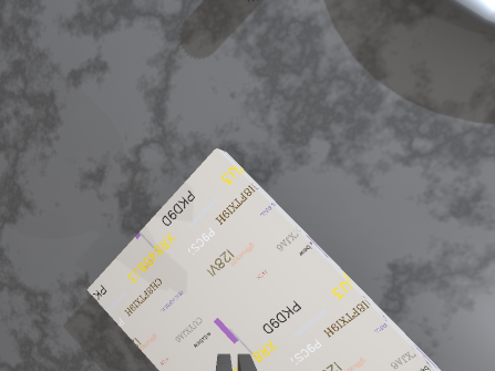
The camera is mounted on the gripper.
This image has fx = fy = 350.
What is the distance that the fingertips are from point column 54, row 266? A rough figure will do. Roughly 0.17 metres
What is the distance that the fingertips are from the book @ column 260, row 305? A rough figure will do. Roughly 0.05 metres
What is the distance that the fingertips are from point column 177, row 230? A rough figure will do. Roughly 0.08 metres
